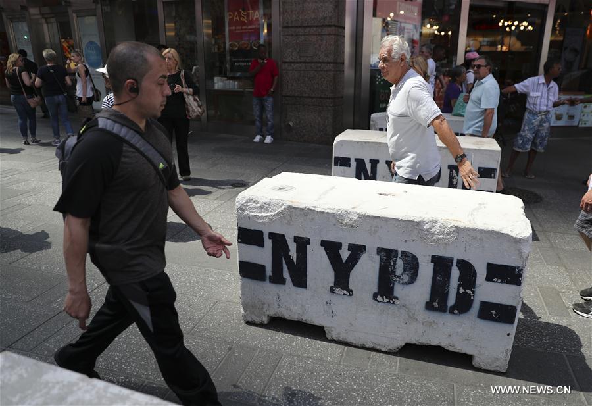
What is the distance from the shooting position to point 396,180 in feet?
12.0

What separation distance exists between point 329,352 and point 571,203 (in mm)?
4650

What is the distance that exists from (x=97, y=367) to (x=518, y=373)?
8.28 ft

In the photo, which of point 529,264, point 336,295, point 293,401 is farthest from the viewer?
point 529,264

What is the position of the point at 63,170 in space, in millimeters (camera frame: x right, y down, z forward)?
(-1015, -141, 1982)

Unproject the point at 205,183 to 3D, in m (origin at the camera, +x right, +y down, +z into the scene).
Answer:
(-1.32, -0.29, 6.62)

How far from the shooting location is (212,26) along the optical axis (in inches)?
405

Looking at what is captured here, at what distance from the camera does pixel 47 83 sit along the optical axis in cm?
865

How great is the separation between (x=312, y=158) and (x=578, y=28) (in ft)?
23.2

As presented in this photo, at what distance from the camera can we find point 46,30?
13.5m

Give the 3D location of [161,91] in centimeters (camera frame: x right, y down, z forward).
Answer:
(-59, -49, 198)

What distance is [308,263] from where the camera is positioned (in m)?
2.93

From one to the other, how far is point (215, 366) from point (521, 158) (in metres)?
7.75

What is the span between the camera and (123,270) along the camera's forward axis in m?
1.95

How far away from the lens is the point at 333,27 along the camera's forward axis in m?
8.74

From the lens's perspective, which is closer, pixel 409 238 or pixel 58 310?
pixel 409 238

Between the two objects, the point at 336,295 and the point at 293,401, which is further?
the point at 336,295

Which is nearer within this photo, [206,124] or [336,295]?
[336,295]

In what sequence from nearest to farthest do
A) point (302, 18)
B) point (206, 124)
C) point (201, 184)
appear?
point (201, 184), point (302, 18), point (206, 124)

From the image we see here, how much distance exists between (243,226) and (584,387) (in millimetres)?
2233

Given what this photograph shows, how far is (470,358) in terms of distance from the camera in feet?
9.37

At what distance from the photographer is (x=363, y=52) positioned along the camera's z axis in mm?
9289

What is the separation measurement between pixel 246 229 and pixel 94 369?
1233mm
